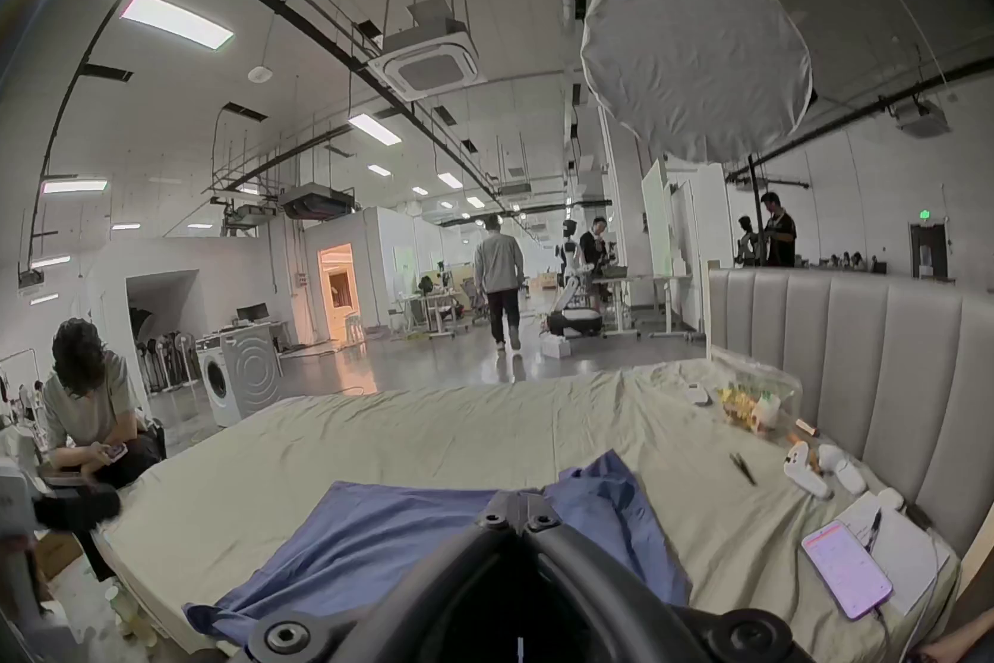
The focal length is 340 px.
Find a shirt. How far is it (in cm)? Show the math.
Location: (497, 256)
Edges: (475, 261), (522, 261)
Apparent size = 522 - 475 = 47 px
Actual size ≈ 56.4 cm
Distance = focal length × actual size / apparent size = 340 × 56.4 / 47 = 408.0 cm
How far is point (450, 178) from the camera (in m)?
7.258
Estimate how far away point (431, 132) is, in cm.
494.4
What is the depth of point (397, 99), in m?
3.624
